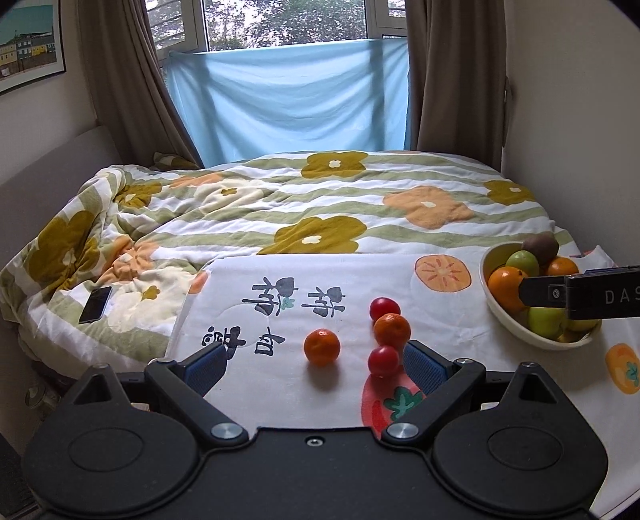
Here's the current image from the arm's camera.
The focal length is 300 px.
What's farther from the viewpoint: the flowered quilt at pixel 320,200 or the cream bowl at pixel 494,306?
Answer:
flowered quilt
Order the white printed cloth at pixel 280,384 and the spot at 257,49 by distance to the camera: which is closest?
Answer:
white printed cloth at pixel 280,384
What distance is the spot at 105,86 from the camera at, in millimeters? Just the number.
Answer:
1089
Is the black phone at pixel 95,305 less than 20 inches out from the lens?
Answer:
No
